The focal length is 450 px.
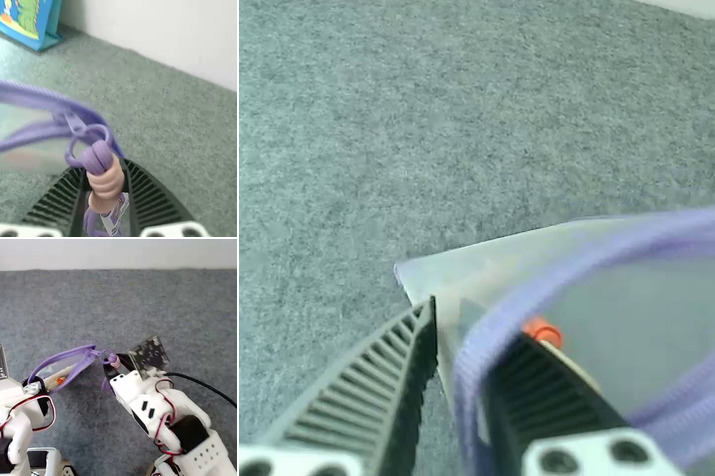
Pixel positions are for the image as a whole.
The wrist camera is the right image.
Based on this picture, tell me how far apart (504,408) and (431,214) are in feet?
0.569

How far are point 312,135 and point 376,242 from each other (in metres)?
0.071

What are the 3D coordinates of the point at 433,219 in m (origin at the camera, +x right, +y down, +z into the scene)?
(-0.025, -0.010, 0.255)

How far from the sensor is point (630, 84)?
31.1 cm

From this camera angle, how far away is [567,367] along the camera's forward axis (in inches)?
4.08

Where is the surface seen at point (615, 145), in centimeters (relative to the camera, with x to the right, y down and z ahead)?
(9.1, -6.1, 29.8)

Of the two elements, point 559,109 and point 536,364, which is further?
point 559,109

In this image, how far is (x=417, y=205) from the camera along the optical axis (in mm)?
254

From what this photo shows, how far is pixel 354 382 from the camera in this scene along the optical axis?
0.315ft

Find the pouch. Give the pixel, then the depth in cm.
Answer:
(623,328), 22.0 cm

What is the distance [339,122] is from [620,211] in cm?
18.0

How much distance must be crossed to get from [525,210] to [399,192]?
0.249 ft

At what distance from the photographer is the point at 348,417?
0.280 feet

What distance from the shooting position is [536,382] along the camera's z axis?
98 millimetres

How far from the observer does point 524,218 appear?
271mm

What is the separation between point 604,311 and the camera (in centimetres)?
22.3

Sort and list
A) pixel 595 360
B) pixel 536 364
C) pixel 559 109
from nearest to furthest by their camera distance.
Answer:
pixel 536 364
pixel 595 360
pixel 559 109
